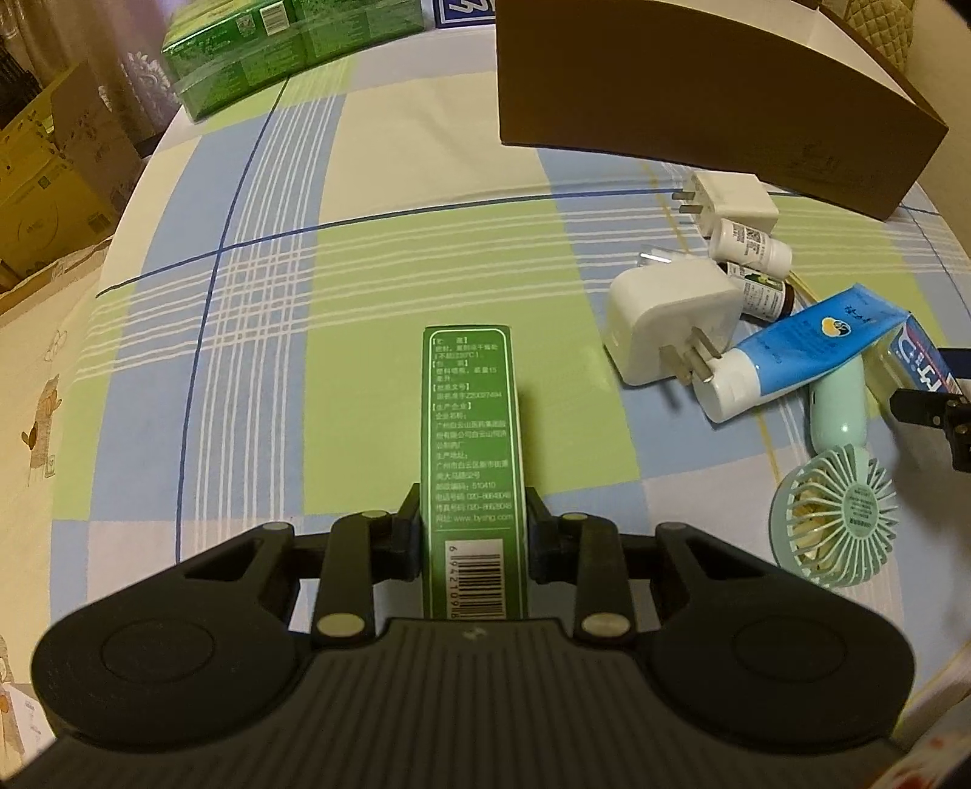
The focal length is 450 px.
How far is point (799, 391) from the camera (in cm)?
19.4
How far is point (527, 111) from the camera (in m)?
0.250
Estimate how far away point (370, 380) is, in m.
0.211
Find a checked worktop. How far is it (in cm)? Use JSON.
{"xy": [377, 274], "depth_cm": 23.9}
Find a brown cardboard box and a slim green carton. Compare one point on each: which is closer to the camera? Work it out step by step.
Brown cardboard box: pixel (698, 104), depth ~ 21.8 cm
Slim green carton: pixel (472, 437), depth ~ 13.1 cm
Compare the depths: 13.1 < 21.8
Closer: slim green carton
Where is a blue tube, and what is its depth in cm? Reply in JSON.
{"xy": [795, 352], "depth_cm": 17.0}
